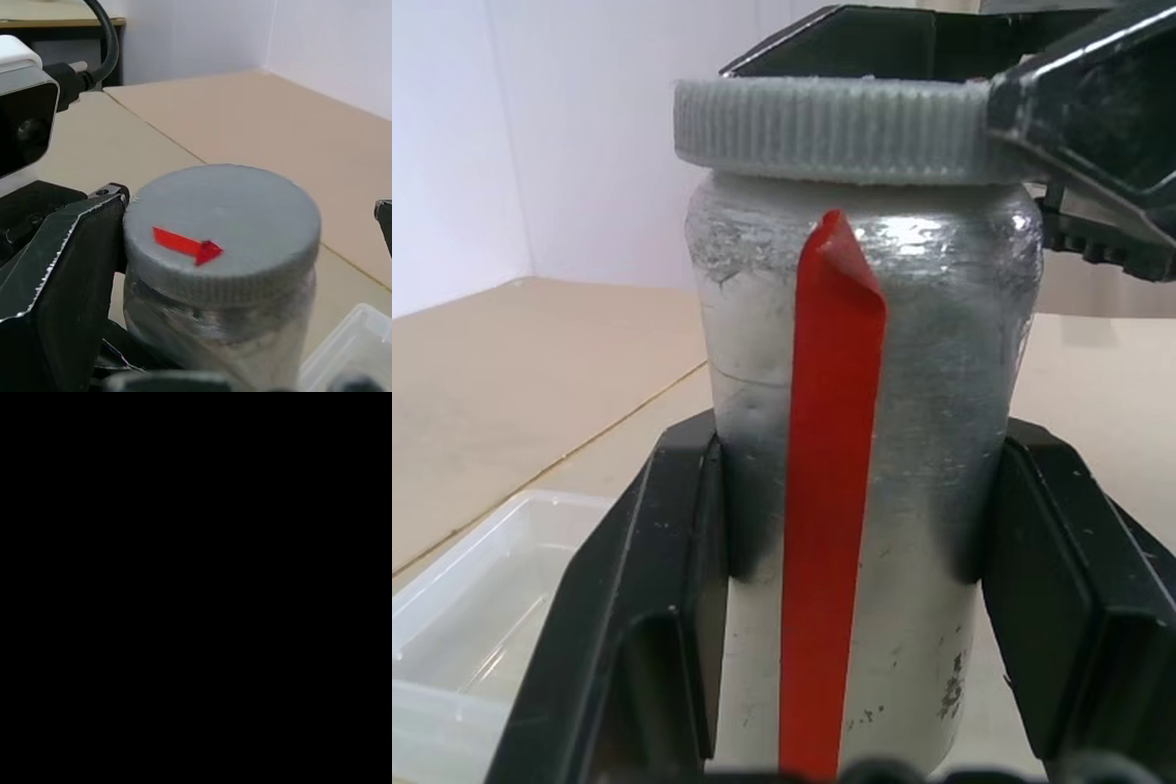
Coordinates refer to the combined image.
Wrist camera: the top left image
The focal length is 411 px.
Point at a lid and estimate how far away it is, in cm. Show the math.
Location: (221, 228)
Endpoints: (125, 235), (319, 235)
Apparent size = 319 - 125 = 194 px
Real size ≈ 4.5 cm
Distance from the camera = focal length × real size / apparent size = 411 × 4.5 / 194 = 9.5 cm
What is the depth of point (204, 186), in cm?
11.1
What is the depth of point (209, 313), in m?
0.09
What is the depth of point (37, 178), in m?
0.17
